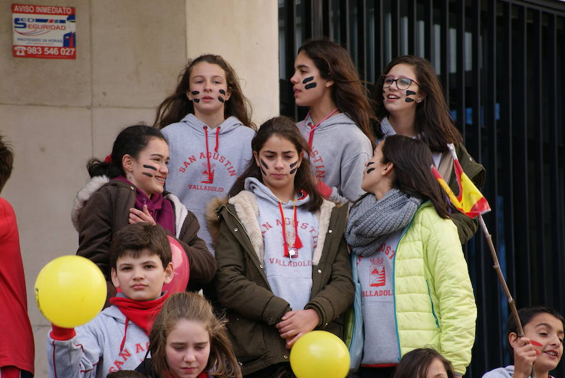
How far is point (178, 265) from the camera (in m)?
8.109
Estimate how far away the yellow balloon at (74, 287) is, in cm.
640.6
